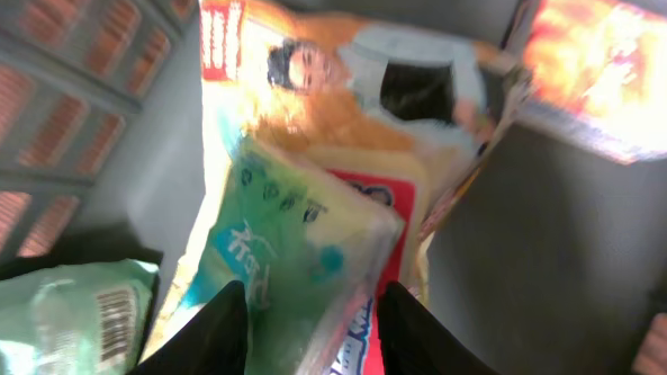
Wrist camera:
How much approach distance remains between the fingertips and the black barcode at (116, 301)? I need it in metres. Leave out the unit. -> 0.03
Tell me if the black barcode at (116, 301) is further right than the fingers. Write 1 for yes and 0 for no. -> 0
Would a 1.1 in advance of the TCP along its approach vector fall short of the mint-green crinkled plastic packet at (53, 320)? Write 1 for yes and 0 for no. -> 0
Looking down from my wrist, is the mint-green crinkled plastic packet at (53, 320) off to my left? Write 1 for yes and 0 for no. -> 1
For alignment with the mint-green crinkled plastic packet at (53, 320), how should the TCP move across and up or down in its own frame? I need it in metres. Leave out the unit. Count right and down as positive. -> -0.08, 0.02
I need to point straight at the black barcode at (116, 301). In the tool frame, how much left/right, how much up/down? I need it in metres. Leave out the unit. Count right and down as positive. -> -0.07, 0.03
